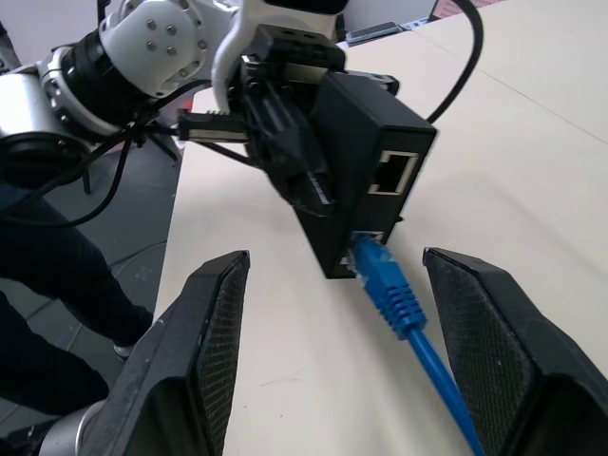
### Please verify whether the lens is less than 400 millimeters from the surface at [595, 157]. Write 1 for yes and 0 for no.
1

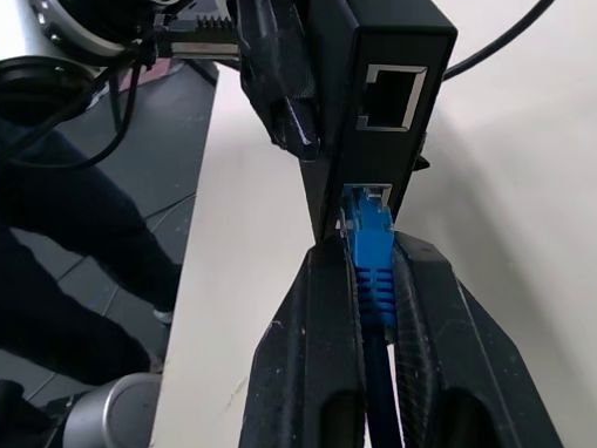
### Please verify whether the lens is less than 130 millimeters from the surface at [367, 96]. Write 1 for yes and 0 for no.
1

